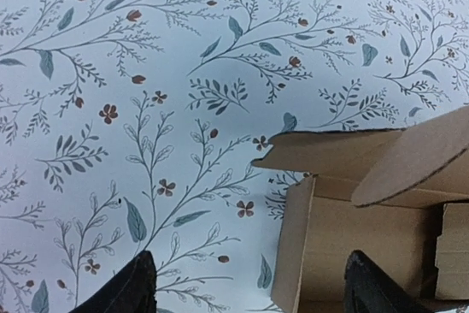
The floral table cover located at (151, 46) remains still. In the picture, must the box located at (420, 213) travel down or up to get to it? up
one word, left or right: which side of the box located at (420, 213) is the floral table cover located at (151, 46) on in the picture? left
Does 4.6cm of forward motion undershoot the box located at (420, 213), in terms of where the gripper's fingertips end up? yes
